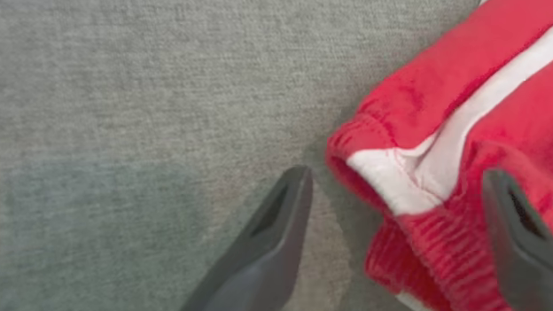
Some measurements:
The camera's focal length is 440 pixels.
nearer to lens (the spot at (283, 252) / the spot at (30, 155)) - the spot at (283, 252)
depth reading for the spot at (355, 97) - 14.4 cm
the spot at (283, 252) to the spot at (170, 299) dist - 4.8 cm
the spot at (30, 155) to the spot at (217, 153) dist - 4.2 cm
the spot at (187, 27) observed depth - 13.1 cm
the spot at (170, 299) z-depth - 11.9 cm
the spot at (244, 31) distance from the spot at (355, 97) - 4.0 cm
